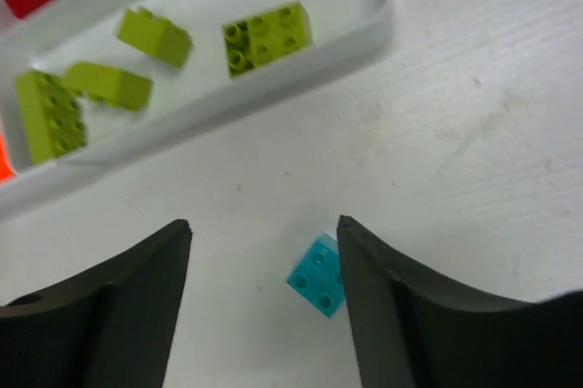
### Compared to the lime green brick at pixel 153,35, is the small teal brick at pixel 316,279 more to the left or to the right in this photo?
Right

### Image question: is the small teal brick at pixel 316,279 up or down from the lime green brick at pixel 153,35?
Down

